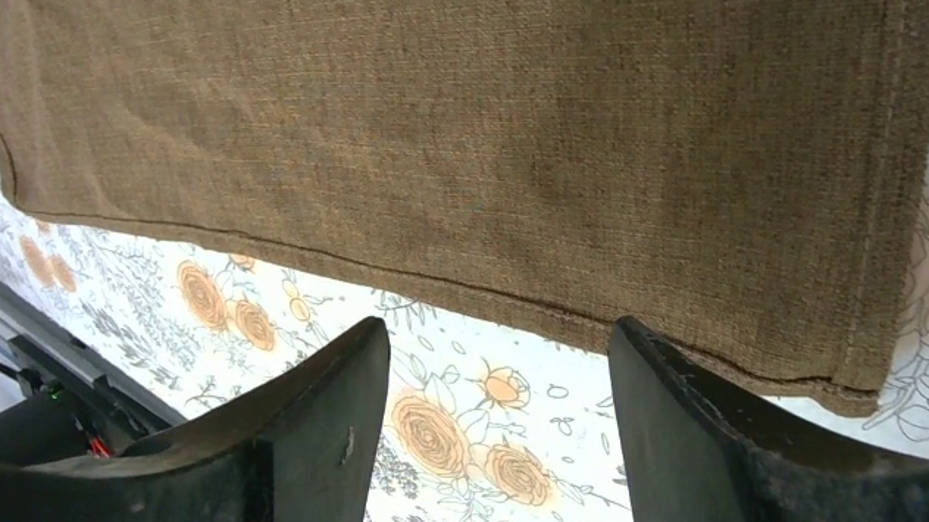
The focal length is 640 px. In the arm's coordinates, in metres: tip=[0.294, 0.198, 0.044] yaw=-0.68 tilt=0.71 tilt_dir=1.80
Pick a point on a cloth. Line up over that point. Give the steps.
Cloth: pixel (626, 66)
Where the gripper would land: (577, 263)
Offset right in the image ≈ 0.011 m
Offset up in the image ≈ 0.055 m
Image right, in the arm's axes = (cos(yaw), sin(yaw)) = (cos(-0.68), sin(-0.68)) = (0.778, -0.629)
Image up, in the arm's axes = (-sin(yaw), cos(yaw)) = (0.629, 0.778)
Move = offset right * image right + offset up * image up = 0.011 * (0.778, -0.629) + 0.055 * (0.629, 0.778) = (0.043, 0.036) m
Target = tip + move = (0.294, 0.198) + (0.043, 0.036) = (0.337, 0.234) m
Length of the move = sqrt(0.043^2 + 0.036^2) = 0.056 m
Lined up before moving (within 0.02 m)? 0.056 >= 0.02, so no
